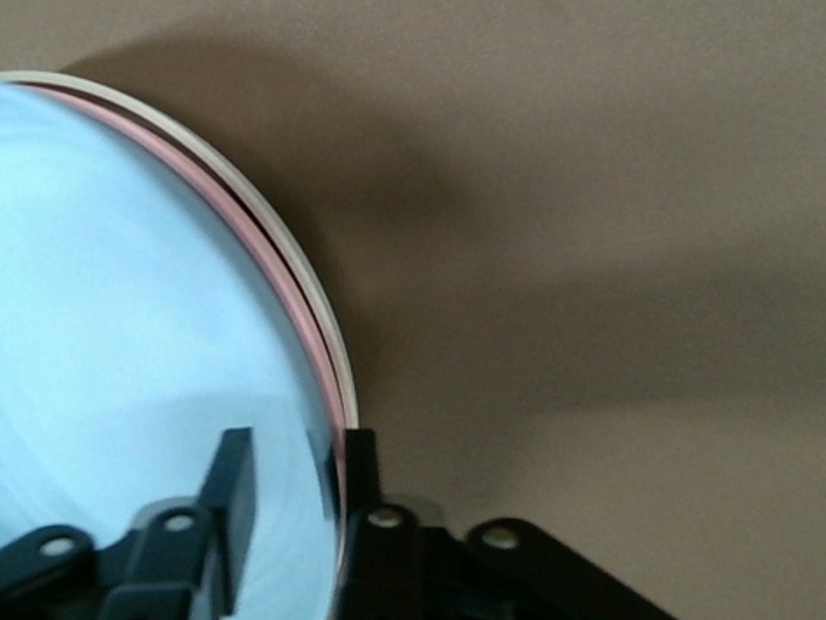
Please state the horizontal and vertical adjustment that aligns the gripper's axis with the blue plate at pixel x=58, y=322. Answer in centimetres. Left 7.9cm, then up 2.2cm
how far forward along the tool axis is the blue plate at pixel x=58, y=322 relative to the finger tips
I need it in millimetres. About 54mm
